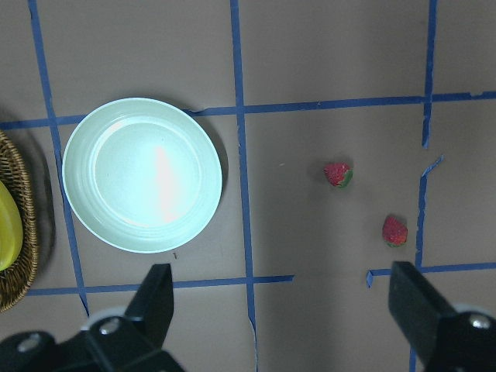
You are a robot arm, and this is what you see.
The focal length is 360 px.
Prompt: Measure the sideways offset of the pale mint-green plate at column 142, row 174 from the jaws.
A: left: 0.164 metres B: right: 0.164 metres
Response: A

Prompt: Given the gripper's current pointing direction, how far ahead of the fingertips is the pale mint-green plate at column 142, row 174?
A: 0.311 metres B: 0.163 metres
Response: A

